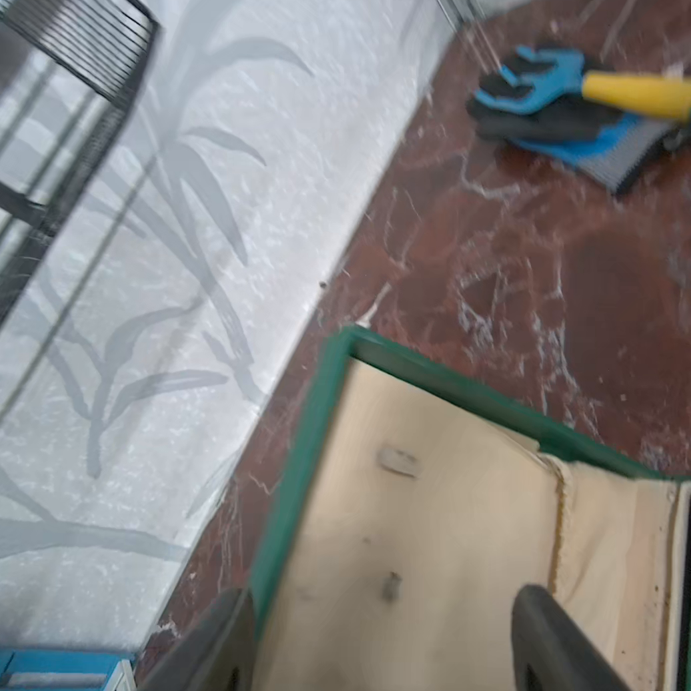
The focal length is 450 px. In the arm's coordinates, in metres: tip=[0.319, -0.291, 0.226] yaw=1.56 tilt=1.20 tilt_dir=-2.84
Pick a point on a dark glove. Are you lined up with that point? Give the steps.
Dark glove: at (552, 121)
Going straight down, the gripper lands at: (638, 664)
Error right in the picture ≈ 0.057 m (measured in the arm's xy plane; from this camera angle, the point appears left of the landing spot)
Error up in the picture ≈ 0.387 m
Picture right, in the arm's axes = (cos(yaw), sin(yaw)) = (cos(1.56), sin(1.56)) = (0.011, 1.000)
Picture up, in the arm's axes = (-sin(yaw), cos(yaw)) = (-1.000, 0.011)
Move = error right * picture right + error up * picture up = 0.057 * (0.011, 1.000) + 0.387 * (-1.000, 0.011) = (-0.386, 0.061) m
Goal = tip + move = (0.319, -0.291) + (-0.386, 0.061) = (-0.067, -0.230) m
Length of the move = sqrt((-0.386)^2 + 0.061^2) = 0.391 m
Lined up (within 0.02 m)? 0.391 >= 0.02, so no
